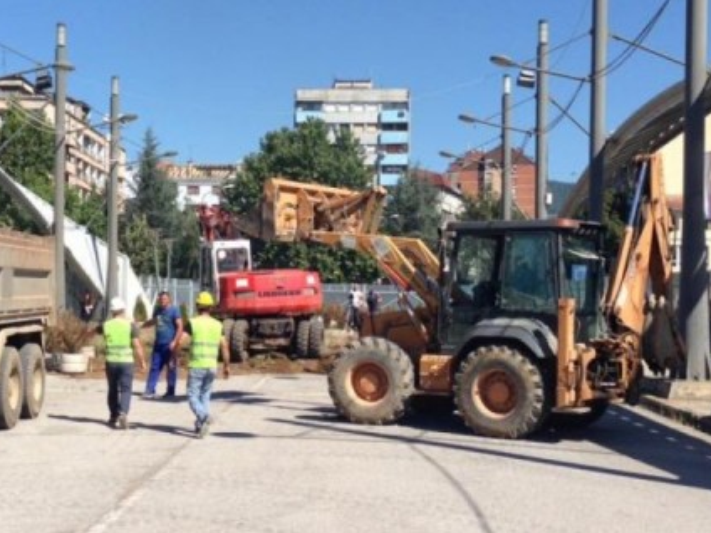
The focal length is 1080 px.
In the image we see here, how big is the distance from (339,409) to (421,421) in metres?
1.33

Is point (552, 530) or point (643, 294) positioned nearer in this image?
point (552, 530)

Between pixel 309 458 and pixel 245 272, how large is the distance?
49.9 ft

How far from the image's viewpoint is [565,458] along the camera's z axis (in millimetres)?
12109

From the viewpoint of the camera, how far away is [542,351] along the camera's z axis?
13.4 meters

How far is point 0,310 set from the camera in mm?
13438

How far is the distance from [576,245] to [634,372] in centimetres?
184

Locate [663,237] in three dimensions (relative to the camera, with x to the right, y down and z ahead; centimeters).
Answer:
(428, -41, 1531)

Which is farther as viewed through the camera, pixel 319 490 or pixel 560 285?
pixel 560 285

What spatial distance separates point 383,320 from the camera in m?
15.5

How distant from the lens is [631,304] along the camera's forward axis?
14.5m

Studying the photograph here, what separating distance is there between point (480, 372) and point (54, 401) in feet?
25.9

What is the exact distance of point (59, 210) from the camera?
94.9 ft

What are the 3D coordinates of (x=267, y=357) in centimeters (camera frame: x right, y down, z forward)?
(-213, 222, 2621)

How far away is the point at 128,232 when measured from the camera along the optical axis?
7357cm

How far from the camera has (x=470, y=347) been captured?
14126 mm

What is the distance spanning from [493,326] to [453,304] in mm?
788

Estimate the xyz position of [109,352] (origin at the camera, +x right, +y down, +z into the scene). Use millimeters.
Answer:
(-3162, 1112, 13837)

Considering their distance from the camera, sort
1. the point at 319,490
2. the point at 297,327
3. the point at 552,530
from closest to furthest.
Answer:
the point at 552,530 < the point at 319,490 < the point at 297,327

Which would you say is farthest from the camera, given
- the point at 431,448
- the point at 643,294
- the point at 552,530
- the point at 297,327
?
the point at 297,327

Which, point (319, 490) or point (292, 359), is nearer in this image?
point (319, 490)

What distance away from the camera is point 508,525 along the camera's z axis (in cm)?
836

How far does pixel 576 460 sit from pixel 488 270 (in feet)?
10.1
